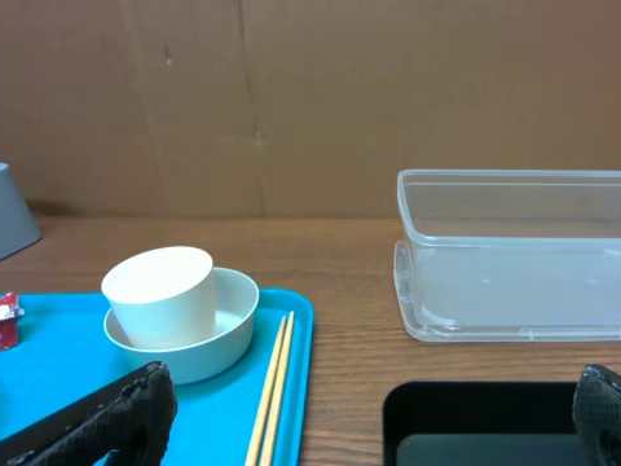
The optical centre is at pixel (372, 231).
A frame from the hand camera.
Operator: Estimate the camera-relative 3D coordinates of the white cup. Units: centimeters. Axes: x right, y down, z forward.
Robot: (-16.2, 4.1, 31.3)
